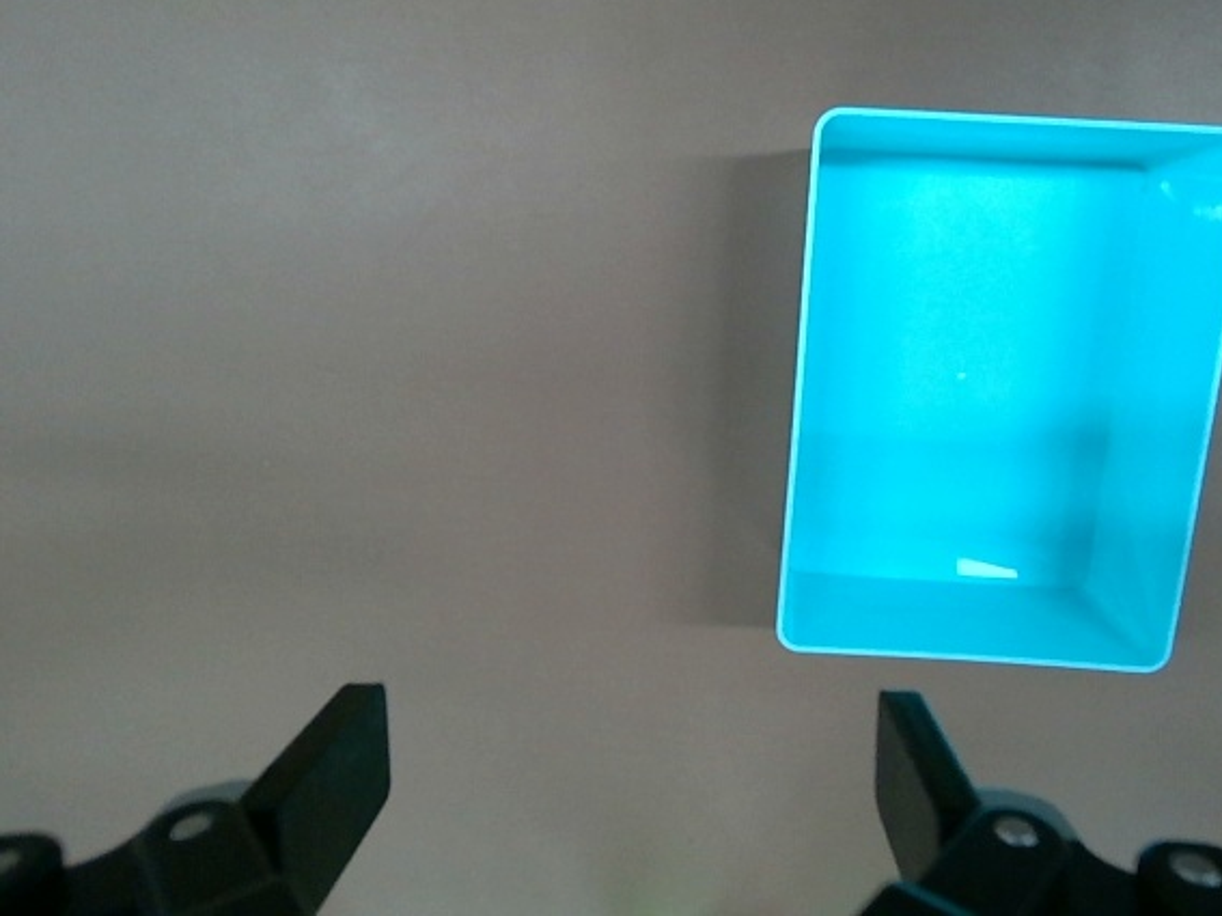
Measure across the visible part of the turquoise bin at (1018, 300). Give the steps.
Actual size ≈ 25.2 cm
Edges: (797, 373), (1214, 404)
Apparent size = √((1214 − 797)² + (404 − 373)²) = 418 px
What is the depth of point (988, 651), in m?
0.516
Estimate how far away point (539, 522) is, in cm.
61.0
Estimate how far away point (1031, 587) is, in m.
0.599
